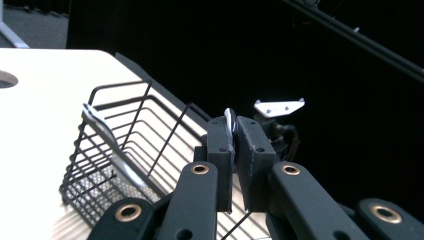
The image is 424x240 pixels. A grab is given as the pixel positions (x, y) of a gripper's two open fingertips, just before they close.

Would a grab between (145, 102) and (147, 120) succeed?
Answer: Yes

